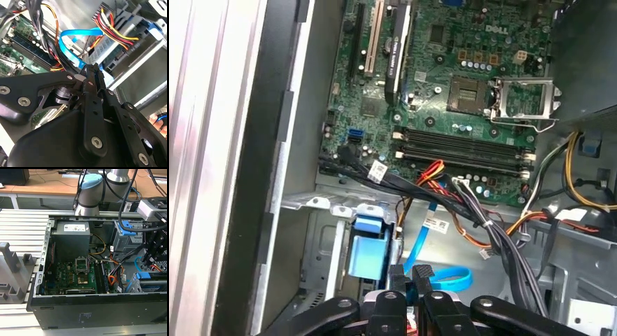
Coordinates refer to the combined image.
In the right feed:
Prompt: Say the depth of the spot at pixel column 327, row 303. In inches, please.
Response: The spot at pixel column 327, row 303 sits about 4.1 in away.

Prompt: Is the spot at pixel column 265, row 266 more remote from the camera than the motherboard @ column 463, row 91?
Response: No.

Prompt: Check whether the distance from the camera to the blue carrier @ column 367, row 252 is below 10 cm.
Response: No.

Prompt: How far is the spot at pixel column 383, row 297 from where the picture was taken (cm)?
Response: Roughly 11.2 cm from the viewpoint.

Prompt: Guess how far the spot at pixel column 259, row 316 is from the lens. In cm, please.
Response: I'd say 17.1 cm.

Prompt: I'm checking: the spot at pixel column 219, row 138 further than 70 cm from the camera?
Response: No.

